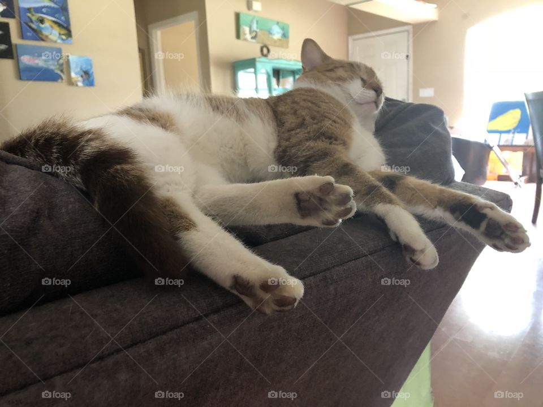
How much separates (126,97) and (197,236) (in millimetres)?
3700

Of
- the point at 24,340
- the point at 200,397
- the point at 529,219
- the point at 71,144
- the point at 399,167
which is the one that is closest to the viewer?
the point at 24,340

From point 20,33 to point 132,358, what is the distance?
382 cm

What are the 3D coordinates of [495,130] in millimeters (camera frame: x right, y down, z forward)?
(3187, -1035, 5578)

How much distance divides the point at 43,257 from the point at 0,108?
11.2ft

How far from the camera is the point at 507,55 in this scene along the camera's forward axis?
5.72m

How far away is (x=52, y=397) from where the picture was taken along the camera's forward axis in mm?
431

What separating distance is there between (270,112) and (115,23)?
323cm

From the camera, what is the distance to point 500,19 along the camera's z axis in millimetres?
5719

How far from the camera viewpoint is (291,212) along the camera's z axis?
882 mm

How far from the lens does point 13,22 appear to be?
3289mm

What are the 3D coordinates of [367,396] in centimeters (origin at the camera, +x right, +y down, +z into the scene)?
(24, 49, 100)

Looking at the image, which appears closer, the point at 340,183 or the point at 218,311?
the point at 218,311

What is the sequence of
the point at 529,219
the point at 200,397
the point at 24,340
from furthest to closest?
the point at 529,219 > the point at 200,397 > the point at 24,340

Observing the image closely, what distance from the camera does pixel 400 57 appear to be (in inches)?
267

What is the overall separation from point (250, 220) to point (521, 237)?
0.66 m

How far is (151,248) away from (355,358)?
0.52 m

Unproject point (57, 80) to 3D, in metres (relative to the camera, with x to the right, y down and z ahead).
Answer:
(-1.92, -1.10, 3.52)

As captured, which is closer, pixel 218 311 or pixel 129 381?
pixel 129 381

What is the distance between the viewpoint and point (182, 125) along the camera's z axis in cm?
117

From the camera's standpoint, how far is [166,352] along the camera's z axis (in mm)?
509

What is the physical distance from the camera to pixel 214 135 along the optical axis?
4.01 feet

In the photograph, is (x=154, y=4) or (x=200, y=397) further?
(x=154, y=4)
